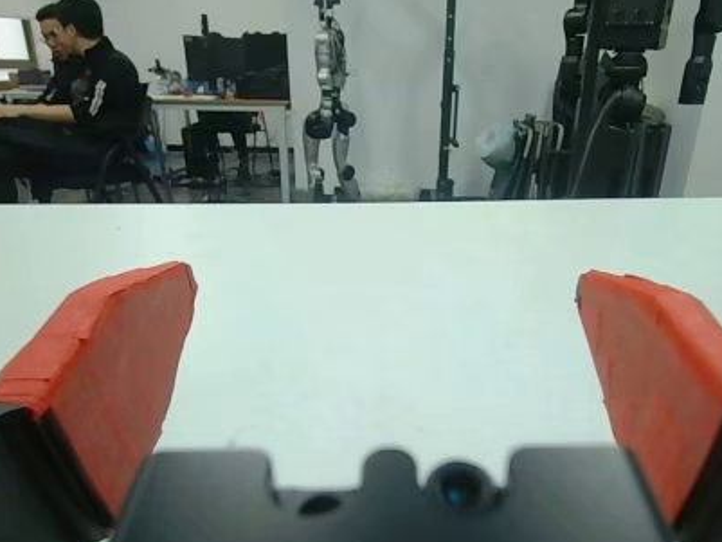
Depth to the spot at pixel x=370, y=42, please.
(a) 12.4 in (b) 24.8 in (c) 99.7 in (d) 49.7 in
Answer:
c
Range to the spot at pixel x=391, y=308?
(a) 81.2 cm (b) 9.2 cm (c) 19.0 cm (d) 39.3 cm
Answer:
d
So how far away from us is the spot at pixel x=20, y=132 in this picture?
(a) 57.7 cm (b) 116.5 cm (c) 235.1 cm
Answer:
c
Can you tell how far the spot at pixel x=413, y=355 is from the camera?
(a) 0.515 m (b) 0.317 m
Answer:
b
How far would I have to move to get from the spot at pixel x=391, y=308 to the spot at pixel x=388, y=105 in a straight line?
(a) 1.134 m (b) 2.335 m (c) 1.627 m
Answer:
b
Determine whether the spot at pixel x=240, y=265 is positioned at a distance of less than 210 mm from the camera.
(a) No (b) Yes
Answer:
a
